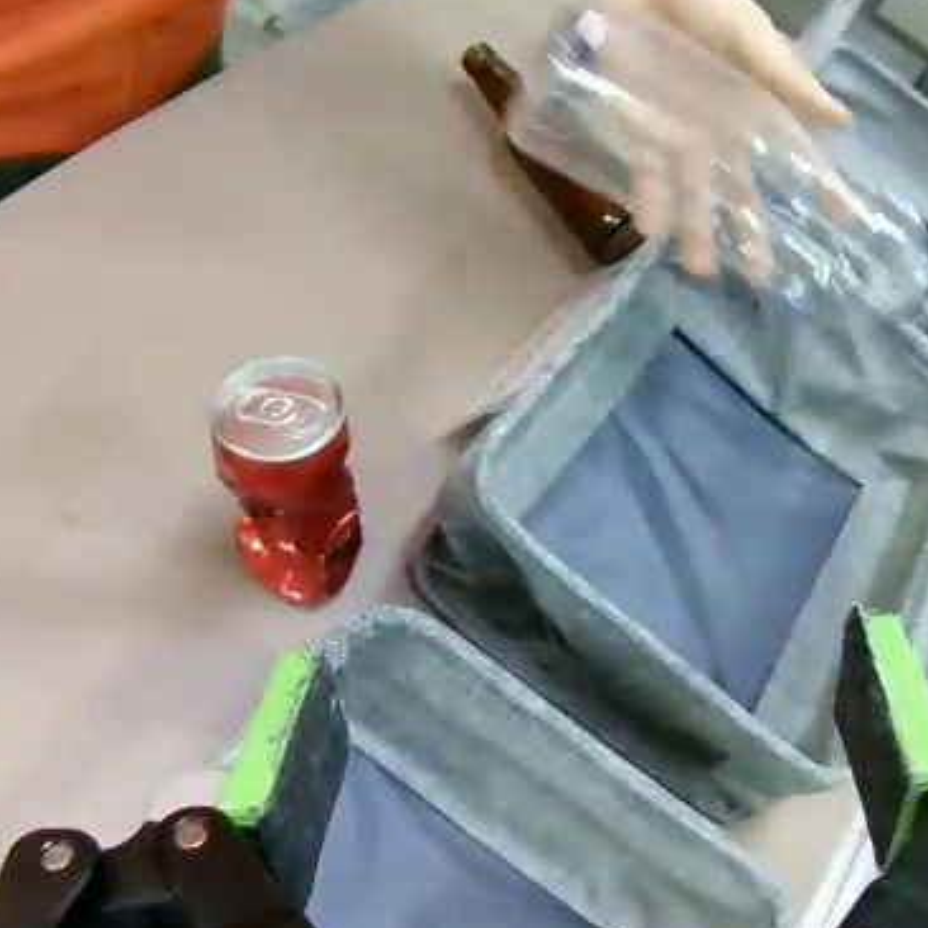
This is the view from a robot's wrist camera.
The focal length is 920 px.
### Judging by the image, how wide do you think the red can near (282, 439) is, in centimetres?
4.7 cm

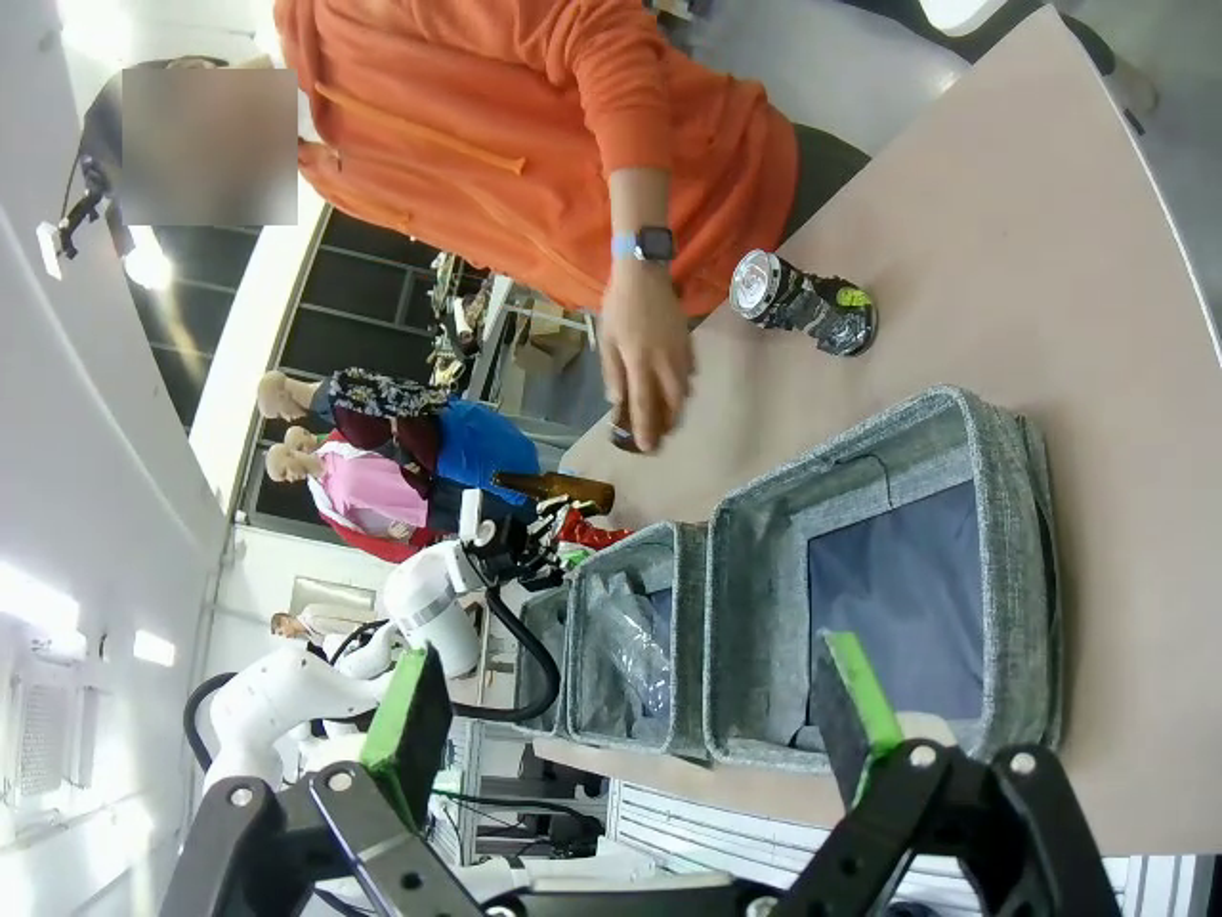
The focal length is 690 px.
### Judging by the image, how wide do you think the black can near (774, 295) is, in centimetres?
4.8 cm

